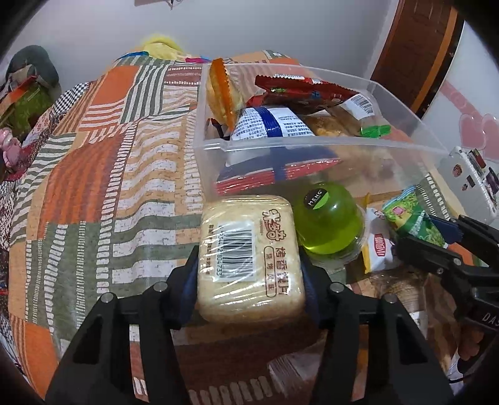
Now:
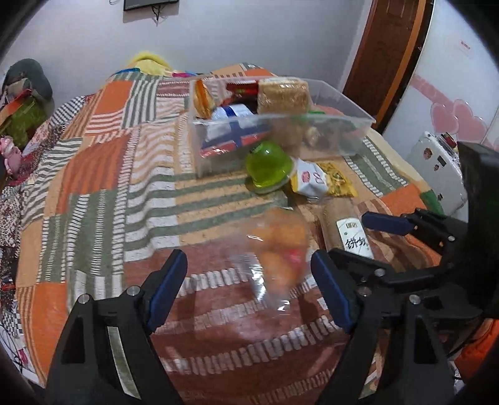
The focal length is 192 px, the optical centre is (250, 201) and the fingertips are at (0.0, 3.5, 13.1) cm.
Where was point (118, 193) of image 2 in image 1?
[101, 231]
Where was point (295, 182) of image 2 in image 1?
[367, 255]
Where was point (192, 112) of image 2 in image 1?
[204, 113]
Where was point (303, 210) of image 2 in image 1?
[363, 288]
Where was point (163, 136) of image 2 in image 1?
[163, 145]
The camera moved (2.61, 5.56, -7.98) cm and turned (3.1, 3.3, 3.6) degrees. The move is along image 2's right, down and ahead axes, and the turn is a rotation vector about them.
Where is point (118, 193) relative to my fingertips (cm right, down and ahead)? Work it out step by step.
Match in image 1: (101, 231)
Lens distortion: too large to triangulate
Estimated depth ≈ 21.0 cm
Right of the camera ≈ -17.4 cm
Down from the camera ≈ -1.1 cm
Offset = (right, down, depth) - fingertips = (-17.4, -1.1, 21.0) - (0.0, 3.5, 13.1) = (-17.4, -4.6, 7.9) cm
Between the fingers? no
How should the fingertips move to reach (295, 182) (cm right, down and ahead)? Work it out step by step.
Match in image 1: (367, 255)
Lens distortion: too large to triangulate
Estimated depth ≈ 18.5 cm
Right of the camera ≈ 4.5 cm
Down from the camera ≈ -1.9 cm
Offset = (right, down, depth) - fingertips = (4.5, -1.9, 18.5) - (0.0, 3.5, 13.1) = (4.5, -5.4, 5.4) cm
Between the fingers? no
